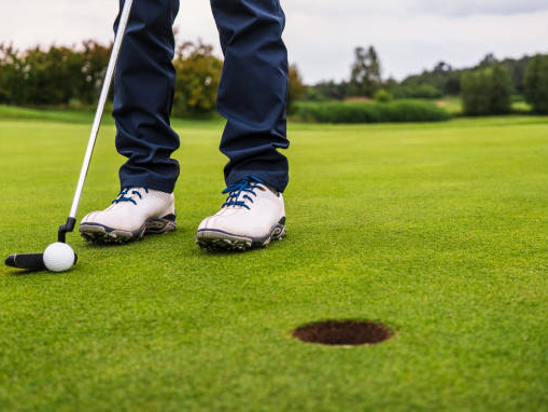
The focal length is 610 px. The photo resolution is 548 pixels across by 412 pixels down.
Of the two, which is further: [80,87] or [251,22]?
[80,87]

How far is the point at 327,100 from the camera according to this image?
52.5m

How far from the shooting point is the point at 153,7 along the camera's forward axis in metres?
2.49

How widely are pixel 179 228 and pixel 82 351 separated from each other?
1.48 meters

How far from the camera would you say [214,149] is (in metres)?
9.30

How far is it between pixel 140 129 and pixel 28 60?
43846 mm

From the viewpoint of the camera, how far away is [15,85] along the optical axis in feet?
136

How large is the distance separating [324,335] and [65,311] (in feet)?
1.92

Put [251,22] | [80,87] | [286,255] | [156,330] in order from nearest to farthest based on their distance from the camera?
[156,330] < [286,255] < [251,22] < [80,87]

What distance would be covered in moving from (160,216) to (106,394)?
5.02ft

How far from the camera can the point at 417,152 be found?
6687mm

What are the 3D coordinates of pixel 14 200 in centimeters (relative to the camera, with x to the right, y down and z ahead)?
(-150, -3, 359)

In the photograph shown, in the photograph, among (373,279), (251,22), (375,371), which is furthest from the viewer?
(251,22)

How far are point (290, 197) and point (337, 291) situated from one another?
80.2 inches

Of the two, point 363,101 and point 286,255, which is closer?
point 286,255

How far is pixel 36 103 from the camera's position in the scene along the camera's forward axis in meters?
41.5

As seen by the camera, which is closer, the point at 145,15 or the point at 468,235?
the point at 468,235

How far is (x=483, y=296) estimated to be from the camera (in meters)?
1.33

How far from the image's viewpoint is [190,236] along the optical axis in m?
2.32

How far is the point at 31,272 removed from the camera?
181cm

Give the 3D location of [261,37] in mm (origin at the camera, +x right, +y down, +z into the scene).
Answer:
(-47, -623, 2267)

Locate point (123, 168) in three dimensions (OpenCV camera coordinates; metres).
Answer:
(-0.63, -0.16, 2.58)

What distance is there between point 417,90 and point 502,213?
171ft
